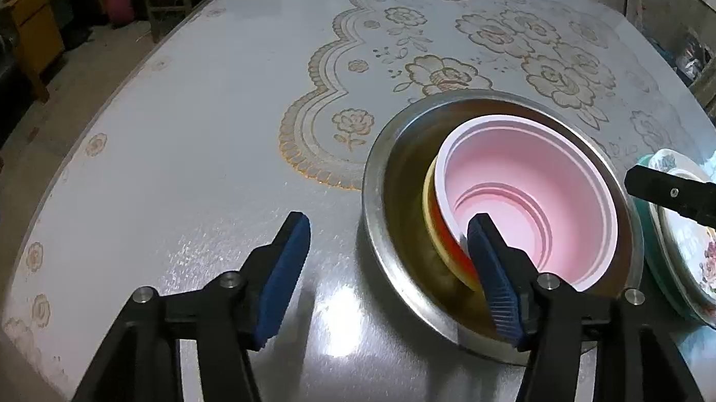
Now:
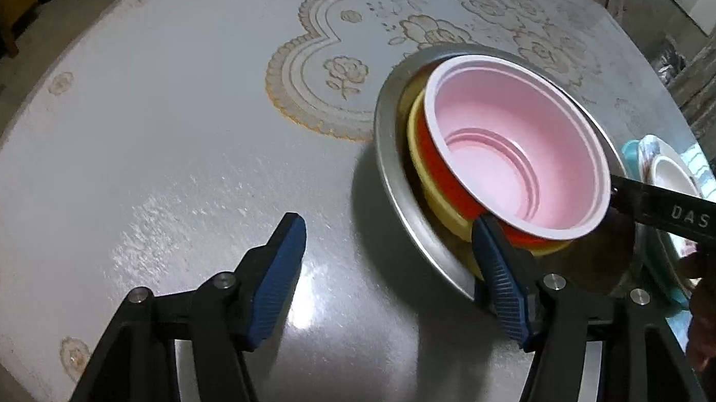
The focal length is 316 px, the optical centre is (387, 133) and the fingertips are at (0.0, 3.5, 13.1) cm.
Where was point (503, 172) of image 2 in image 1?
[517, 219]
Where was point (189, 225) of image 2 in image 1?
[217, 269]
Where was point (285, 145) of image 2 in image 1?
[298, 198]
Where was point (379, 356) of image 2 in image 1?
[384, 382]
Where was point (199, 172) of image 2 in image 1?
[221, 222]
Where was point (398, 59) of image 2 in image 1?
[402, 105]
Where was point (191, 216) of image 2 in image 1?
[218, 262]
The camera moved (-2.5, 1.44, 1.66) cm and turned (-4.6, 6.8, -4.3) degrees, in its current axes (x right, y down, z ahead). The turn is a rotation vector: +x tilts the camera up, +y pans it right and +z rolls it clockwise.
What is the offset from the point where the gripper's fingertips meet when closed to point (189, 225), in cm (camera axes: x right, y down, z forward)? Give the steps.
Same point in image 1: (217, 269)
Lens distortion: too large to triangulate
Estimated depth: about 12.8 cm
Right of the camera: about -9.7 cm
Down from the camera: about 4.5 cm
Offset = (right, down, depth) - fingertips = (-9.7, 4.5, 12.8) - (0.0, 3.5, 13.1) = (-9.7, 1.0, -0.3) cm
Would closing now pinch that exact spot? no
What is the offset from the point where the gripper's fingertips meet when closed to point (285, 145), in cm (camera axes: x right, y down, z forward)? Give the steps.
Same point in image 1: (298, 198)
Lens distortion: small
Without the rotation = (298, 198) rotated by (4.6, -6.8, 4.3) degrees = (253, 166)
Parallax in x = 253 - 285 = -32 px
Pixels from centre = 253 - 387 = -134 px
Depth = (focal length * move right - pixels from centre * move ahead) / parallax = (316 * (-2.5) - (-134) * 1.66) / (-32) = (-790 - (-222.44)) / (-32) = -567.56 / (-32) = 17.7 cm
Right of the camera: about -6.0 cm
Down from the camera: about 0.7 cm
Offset = (right, down, depth) - fingertips = (-6.0, 0.7, 17.7) - (0.0, 3.5, 13.1) = (-6.0, -2.8, 4.6) cm
Would closing now pinch that exact spot? no
